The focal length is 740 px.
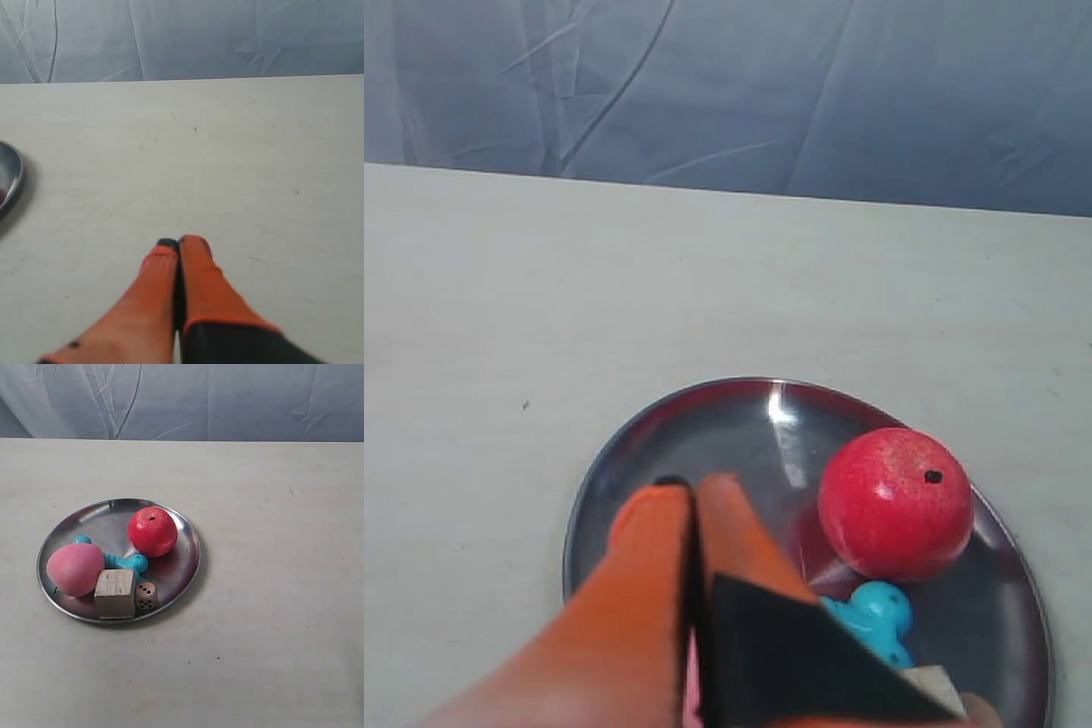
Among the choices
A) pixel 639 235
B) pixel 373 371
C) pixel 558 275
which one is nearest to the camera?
pixel 373 371

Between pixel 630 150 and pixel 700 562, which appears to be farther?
pixel 630 150

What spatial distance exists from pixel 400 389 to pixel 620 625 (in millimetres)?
389

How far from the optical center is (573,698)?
0.063 metres

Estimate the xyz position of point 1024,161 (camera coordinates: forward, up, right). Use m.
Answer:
(0.833, 0.222, 0.324)

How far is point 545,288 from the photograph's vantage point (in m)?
0.508

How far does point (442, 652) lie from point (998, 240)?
0.581 m

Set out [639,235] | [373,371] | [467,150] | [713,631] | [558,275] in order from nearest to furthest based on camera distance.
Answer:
[713,631] < [373,371] < [558,275] < [639,235] < [467,150]

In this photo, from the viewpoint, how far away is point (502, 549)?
1.225 feet

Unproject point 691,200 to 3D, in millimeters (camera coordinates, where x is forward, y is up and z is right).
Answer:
(625, 138, -31)

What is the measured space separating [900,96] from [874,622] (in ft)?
1.827

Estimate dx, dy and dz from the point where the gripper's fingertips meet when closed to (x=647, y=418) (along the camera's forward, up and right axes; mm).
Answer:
(305, -5, -42)

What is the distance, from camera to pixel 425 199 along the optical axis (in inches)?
21.22

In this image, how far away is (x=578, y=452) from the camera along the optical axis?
424 millimetres

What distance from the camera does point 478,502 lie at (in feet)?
1.269

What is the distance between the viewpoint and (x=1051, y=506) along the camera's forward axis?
487 mm

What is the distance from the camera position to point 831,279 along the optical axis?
23.52 inches

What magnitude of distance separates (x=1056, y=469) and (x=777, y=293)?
8.79 inches

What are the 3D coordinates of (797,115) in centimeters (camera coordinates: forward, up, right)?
(75.6, 25.2, 7.0)

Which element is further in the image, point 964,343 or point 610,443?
point 964,343

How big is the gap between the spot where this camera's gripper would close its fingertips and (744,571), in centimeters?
3.4

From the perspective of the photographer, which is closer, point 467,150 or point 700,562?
point 700,562

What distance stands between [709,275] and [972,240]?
0.274 metres

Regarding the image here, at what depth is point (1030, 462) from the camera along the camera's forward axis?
0.509m

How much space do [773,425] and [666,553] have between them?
14.77 inches

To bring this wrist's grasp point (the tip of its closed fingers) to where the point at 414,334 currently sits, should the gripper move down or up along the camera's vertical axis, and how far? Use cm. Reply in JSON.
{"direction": "up", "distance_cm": 4.5}

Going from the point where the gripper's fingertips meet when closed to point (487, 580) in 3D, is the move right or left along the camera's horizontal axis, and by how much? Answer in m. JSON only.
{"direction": "left", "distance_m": 0.111}
